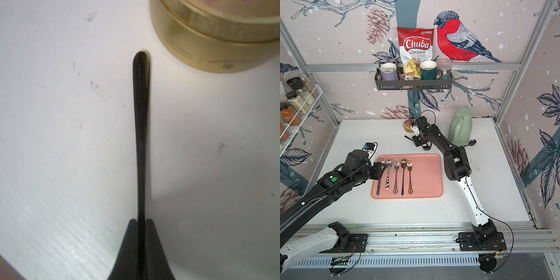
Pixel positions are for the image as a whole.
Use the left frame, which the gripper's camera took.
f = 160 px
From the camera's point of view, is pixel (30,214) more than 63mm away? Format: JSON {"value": true}
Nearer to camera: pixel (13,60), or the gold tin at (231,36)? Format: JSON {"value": "gold tin at (231,36)"}
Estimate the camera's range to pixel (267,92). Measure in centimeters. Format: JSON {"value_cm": 9.3}
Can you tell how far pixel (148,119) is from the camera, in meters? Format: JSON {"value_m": 0.101}
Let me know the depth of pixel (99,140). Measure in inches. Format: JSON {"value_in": 4.1}
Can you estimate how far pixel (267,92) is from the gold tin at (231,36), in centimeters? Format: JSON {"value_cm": 4.8}
